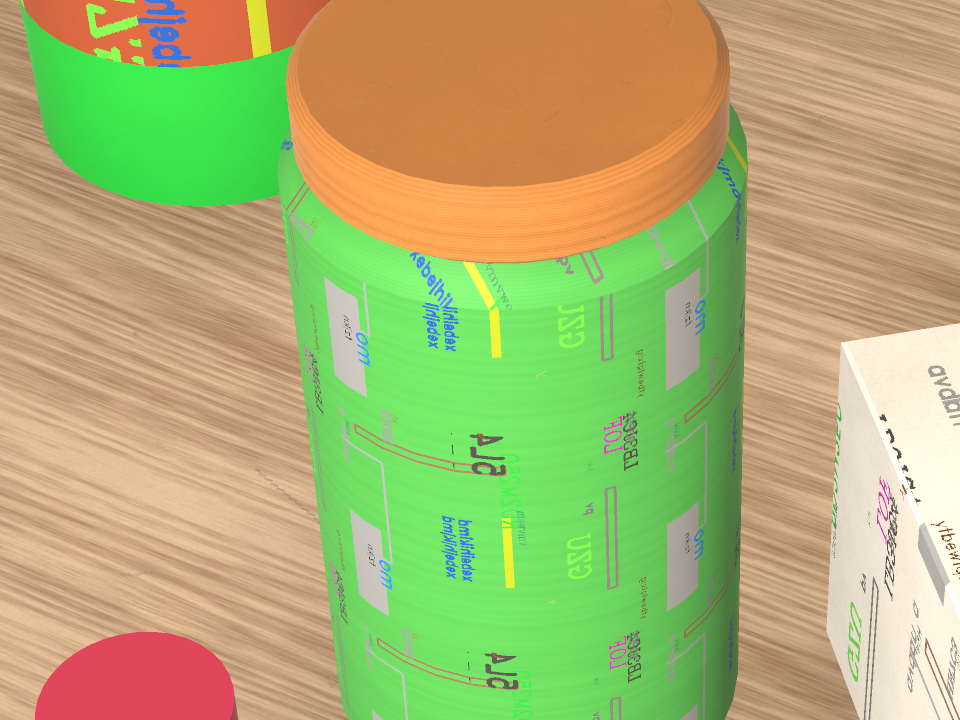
The direct distance between pixel (x=853, y=210) and the jar at pixel (x=522, y=353) works out to 22.7cm.
The camera sees pixel (x=524, y=53) at a depth of 44.8cm.
Looking through the camera, pixel (x=443, y=80) is about 44.3cm away.
The depth of pixel (x=267, y=79) is 64.1cm.
Measured in 3D, the distance from pixel (x=902, y=287) to pixel (x=318, y=545) is 14.7cm.
